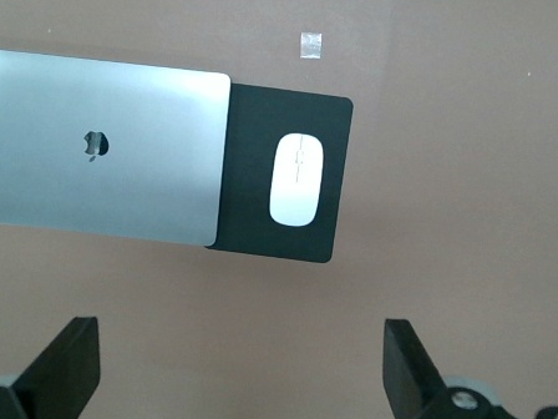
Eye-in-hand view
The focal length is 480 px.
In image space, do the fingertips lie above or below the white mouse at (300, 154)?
In the photo, the fingertips are below the white mouse at (300, 154).
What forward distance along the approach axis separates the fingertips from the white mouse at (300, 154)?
Roughly 429 millimeters ahead of the tips.
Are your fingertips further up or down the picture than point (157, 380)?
In the picture, the fingertips appear further up.
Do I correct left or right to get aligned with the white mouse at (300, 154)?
Right for the white mouse at (300, 154).
